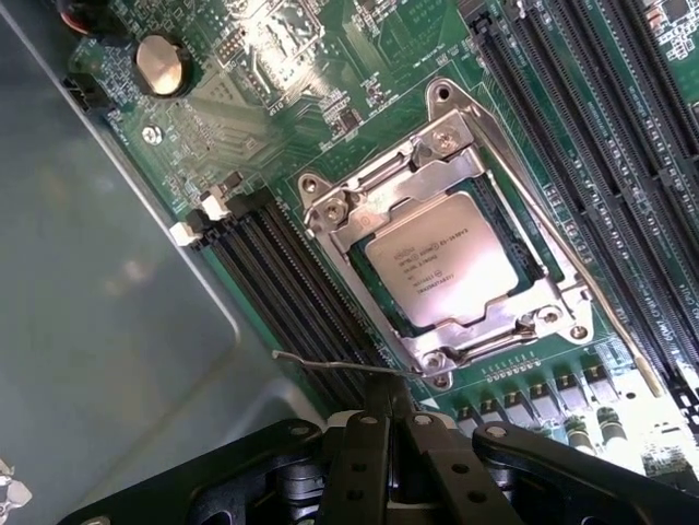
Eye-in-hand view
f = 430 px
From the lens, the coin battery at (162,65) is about 154 millimeters away.
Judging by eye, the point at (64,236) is 144 millimeters from the camera.
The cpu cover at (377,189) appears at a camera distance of 146 millimeters.
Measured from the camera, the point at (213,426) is 160 millimeters away.
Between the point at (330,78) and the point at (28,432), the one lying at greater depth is the point at (330,78).
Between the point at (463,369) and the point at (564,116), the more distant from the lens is the point at (463,369).
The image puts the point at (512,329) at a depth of 152 millimeters.
